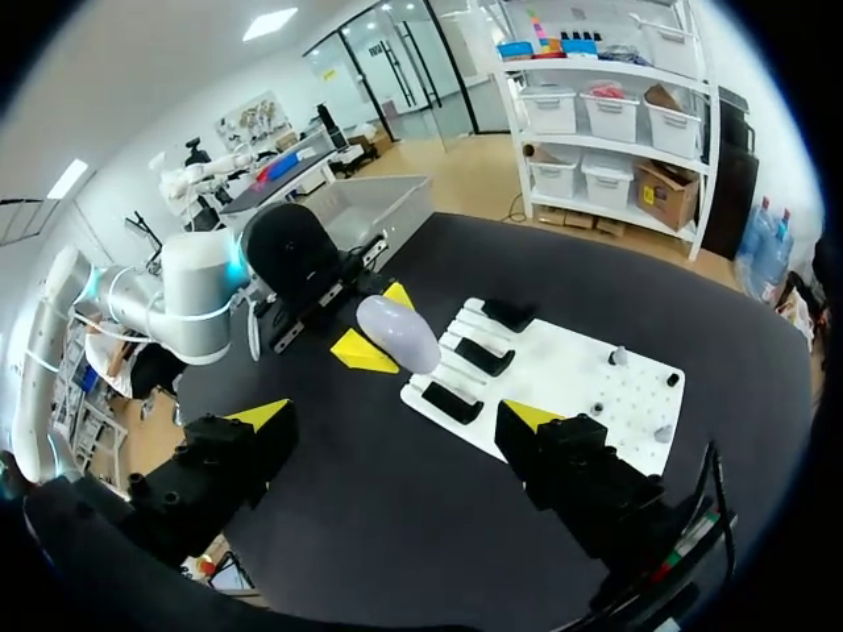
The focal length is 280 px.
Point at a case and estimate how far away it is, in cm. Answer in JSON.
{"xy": [398, 333], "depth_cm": 14.6}
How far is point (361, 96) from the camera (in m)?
3.513
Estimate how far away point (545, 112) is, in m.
0.996
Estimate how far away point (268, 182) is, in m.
1.755
